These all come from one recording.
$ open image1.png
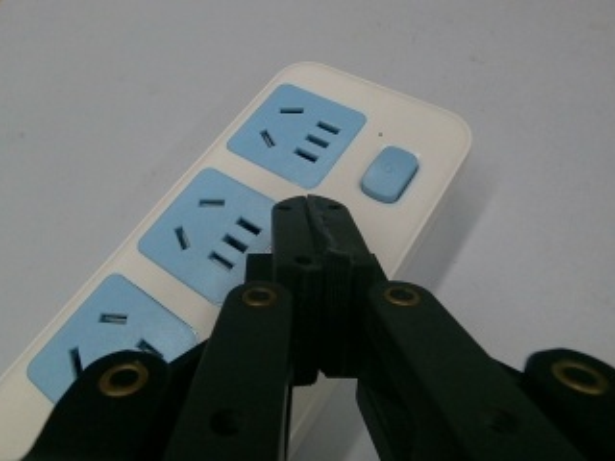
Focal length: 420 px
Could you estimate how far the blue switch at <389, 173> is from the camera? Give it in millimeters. 123
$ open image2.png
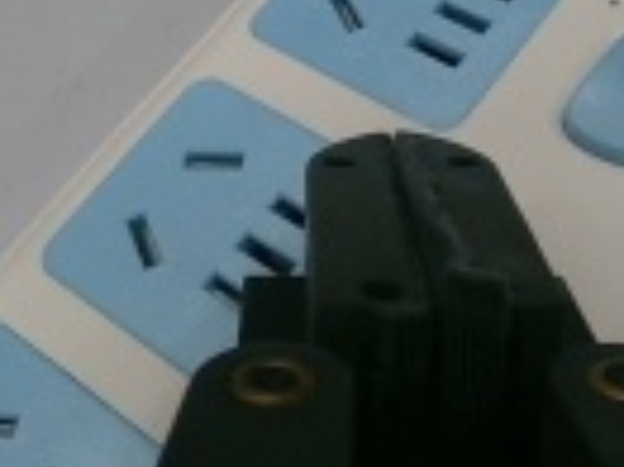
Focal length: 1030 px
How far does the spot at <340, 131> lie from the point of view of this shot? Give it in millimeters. 132
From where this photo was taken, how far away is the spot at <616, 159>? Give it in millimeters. 124
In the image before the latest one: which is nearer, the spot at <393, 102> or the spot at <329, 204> spot at <329, 204>
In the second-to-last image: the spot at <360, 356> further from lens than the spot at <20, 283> no
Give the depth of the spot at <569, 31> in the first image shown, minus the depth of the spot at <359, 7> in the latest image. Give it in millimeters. 42
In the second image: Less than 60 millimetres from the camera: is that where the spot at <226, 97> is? no
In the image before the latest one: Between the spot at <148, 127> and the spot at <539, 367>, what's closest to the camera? spot at <539, 367>
